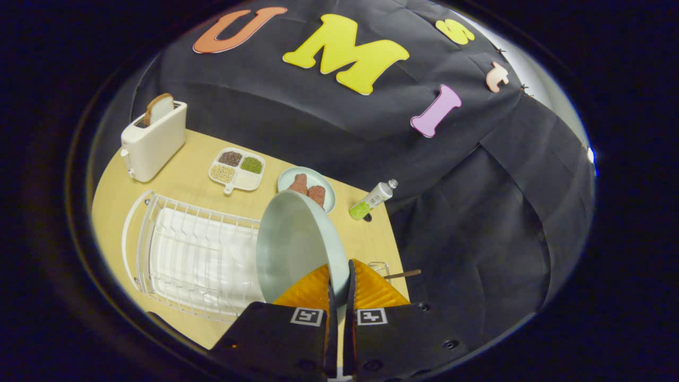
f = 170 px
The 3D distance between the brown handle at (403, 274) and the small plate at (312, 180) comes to 478 mm.
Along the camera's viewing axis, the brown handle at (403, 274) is 372 mm out.
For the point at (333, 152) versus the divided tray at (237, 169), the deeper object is the point at (333, 152).
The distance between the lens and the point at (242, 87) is 375 mm.
